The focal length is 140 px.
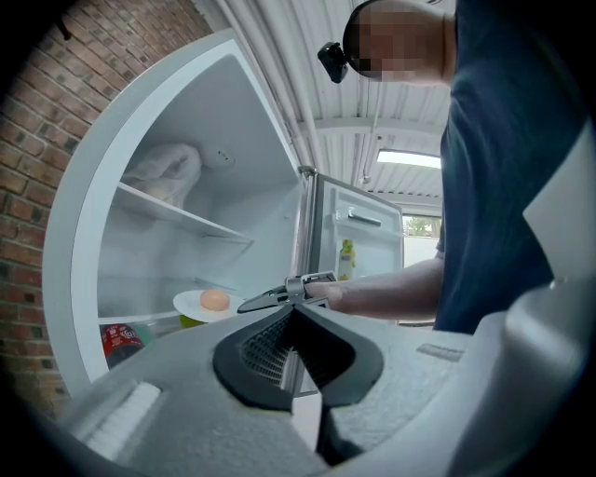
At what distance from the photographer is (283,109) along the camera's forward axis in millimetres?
1080

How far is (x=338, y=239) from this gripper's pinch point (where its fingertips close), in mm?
339

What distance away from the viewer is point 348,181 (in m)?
2.717

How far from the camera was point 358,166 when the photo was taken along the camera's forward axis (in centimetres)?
220.1

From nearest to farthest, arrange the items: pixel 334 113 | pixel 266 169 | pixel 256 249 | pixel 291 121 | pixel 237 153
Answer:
1. pixel 237 153
2. pixel 266 169
3. pixel 256 249
4. pixel 291 121
5. pixel 334 113

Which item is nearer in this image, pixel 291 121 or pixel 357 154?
pixel 291 121

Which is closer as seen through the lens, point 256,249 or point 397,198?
point 256,249

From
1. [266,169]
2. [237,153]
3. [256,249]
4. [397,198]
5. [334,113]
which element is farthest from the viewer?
[397,198]

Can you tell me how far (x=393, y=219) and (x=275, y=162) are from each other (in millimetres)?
555

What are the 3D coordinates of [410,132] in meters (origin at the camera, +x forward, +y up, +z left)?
(1.154, 1.229, -1.331)

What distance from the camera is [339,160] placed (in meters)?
2.205

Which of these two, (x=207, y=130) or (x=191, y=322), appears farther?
(x=191, y=322)

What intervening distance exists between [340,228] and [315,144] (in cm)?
147.9

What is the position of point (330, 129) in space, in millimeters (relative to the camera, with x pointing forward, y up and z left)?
(1416, 1293, -396)

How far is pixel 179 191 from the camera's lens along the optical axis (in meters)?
0.296

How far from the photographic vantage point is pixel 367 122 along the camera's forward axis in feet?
4.196

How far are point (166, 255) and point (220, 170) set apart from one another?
36.3 centimetres

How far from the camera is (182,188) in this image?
0.996 ft

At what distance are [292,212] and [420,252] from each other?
342.0 cm

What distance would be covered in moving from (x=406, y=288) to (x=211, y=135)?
49.6cm

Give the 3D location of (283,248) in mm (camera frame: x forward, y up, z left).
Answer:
(456, -37, 44)

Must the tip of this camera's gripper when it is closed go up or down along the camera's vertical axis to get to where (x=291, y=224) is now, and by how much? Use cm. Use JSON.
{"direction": "up", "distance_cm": 9.3}

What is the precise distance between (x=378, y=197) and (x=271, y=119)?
516 millimetres

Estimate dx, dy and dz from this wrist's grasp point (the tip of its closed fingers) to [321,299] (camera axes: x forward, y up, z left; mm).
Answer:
(55, -25, -23)

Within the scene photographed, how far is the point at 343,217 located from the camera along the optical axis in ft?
1.404

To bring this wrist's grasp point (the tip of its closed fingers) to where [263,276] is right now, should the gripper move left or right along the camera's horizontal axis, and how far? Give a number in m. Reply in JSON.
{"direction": "left", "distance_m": 0.121}

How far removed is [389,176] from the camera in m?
2.288
